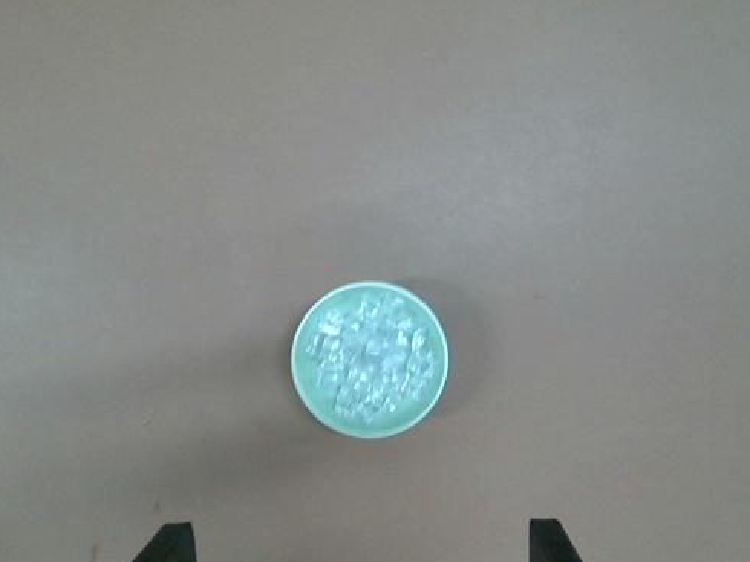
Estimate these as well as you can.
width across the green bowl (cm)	13
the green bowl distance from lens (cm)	52
